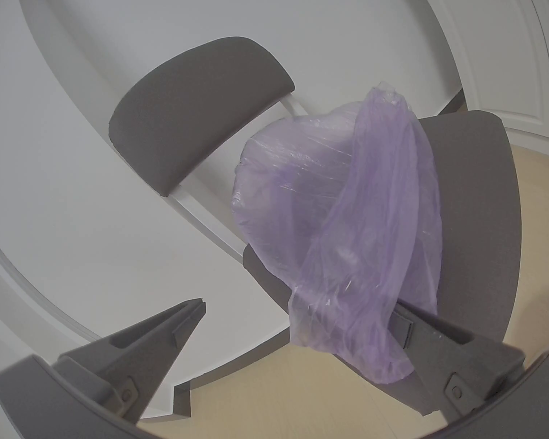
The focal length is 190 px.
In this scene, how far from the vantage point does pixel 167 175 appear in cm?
29.2

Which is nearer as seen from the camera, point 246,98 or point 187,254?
point 246,98

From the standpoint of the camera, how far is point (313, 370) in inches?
19.89

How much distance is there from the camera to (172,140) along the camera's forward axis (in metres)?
0.29

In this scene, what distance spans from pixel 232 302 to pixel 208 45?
2.034 feet

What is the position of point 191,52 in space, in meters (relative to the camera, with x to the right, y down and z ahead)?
(-0.176, -0.335, 0.281)

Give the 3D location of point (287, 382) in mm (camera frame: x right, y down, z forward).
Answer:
(36, 553, 522)

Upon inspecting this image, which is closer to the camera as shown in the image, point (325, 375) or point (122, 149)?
point (122, 149)

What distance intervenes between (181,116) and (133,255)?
33.1cm

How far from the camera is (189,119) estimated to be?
0.29m

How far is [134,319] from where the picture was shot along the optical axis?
1.518 feet

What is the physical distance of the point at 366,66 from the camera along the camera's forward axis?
0.55 metres

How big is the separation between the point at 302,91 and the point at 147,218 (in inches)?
23.68

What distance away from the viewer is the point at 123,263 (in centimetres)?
38.5

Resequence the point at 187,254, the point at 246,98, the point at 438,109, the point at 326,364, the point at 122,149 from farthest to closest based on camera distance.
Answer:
the point at 438,109 > the point at 326,364 > the point at 187,254 > the point at 246,98 > the point at 122,149

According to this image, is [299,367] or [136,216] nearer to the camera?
[136,216]

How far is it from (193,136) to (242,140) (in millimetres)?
293

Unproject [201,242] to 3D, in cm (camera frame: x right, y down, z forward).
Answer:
(-16.0, 5.0, 39.8)

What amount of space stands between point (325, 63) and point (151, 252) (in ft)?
2.59

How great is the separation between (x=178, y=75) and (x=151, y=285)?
47.9 cm

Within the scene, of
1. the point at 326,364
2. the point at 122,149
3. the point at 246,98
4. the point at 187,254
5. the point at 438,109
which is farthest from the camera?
the point at 438,109

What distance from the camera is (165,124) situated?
0.28 meters

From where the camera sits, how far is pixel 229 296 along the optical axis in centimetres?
47.4
